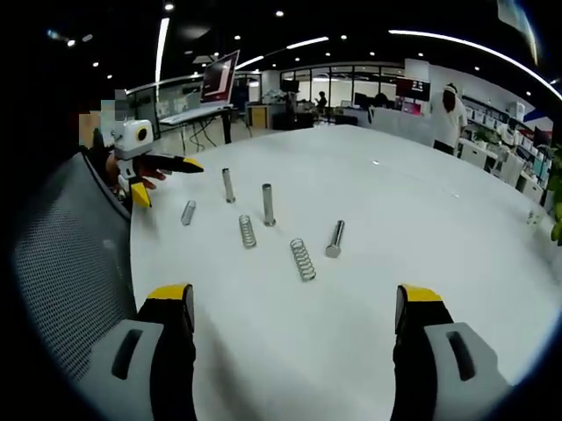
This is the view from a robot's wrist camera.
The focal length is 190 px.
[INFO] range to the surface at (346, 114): 3864 millimetres
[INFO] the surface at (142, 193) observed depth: 196 millimetres
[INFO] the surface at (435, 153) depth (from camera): 652 millimetres
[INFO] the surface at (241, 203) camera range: 302 millimetres
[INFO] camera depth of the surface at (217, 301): 154 millimetres
